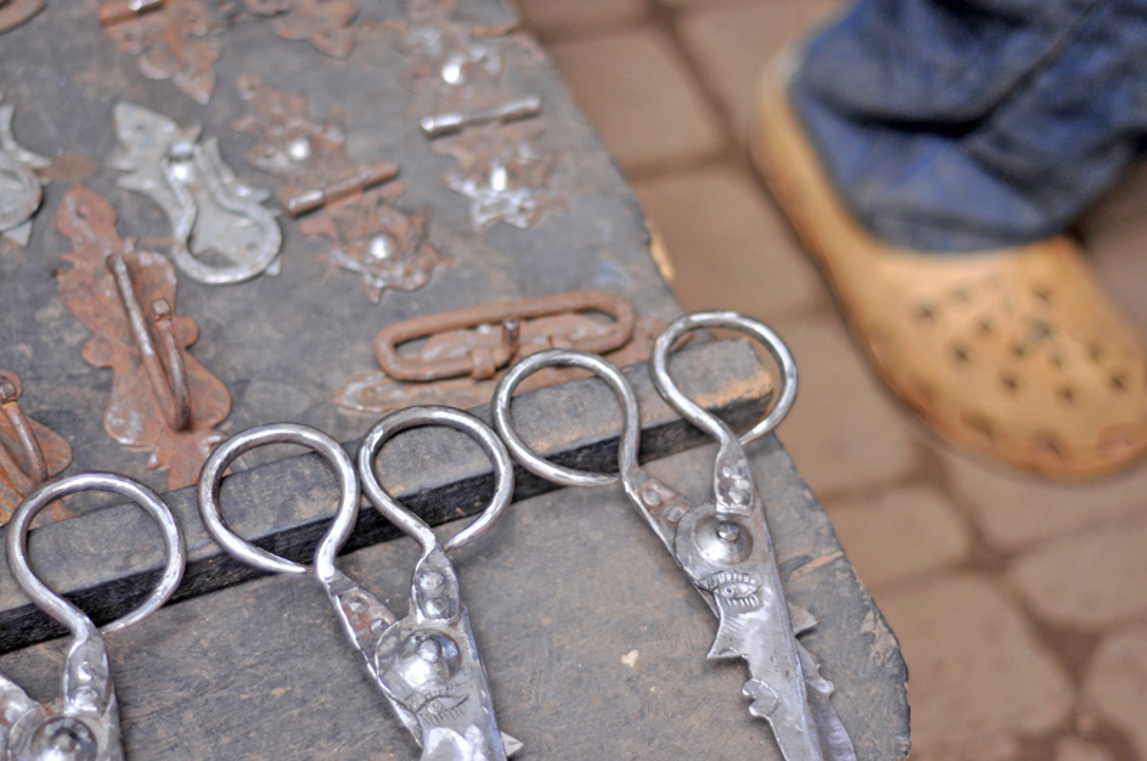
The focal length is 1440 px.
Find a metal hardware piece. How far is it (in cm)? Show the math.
Location: (475, 389)
Opposite edges: (334, 400), (664, 323)
Size in the image = sqrt((664 - 334)^2 + (400 - 323)^2) = 339 px
True size ≈ 11.8 cm
Distance = focal length * true size / size in the image = 1440 * 11.8 / 339 = 50.1 cm
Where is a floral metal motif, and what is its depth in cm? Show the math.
Location: (125, 343)
Opposite edges: (73, 188), (194, 480)
Size in the image = sqrt((194 - 73)^2 + (480 - 188)^2) = 316 px
True size ≈ 10.8 cm
Distance = focal length * true size / size in the image = 1440 * 10.8 / 316 = 49.2 cm
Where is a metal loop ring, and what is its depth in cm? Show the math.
Location: (93, 485)
Opposite edges: (7, 548), (184, 548)
Size in the image = 184 - 7 = 177 px
True size ≈ 5.3 cm
Distance = focal length * true size / size in the image = 1440 * 5.3 / 177 = 43.1 cm
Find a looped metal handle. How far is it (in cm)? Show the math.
Location: (152, 363)
Opposite edges: (118, 252), (187, 426)
Size in the image = sqrt((187 - 118)^2 + (426 - 252)^2) = 187 px
True size ≈ 6.0 cm
Distance = focal length * true size / size in the image = 1440 * 6.0 / 187 = 46.2 cm
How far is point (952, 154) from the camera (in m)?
0.711
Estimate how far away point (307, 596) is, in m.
0.454
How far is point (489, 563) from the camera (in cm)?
46.6
